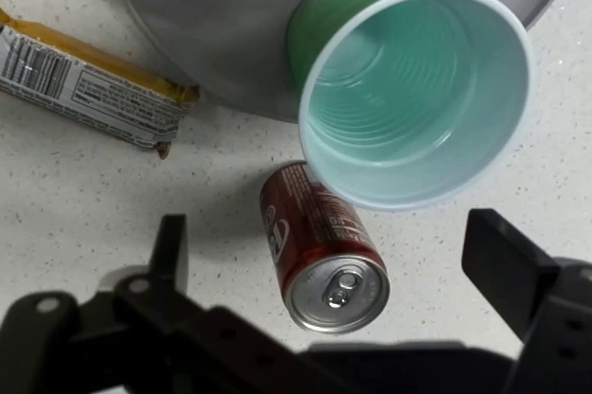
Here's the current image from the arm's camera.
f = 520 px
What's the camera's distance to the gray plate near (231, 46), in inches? 11.8 in
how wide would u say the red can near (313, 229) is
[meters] 0.053 m
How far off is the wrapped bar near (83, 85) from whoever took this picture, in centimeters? 28.3 cm
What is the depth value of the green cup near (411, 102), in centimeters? 26.2 cm
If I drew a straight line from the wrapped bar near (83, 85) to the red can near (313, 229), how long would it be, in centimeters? 14.8 cm
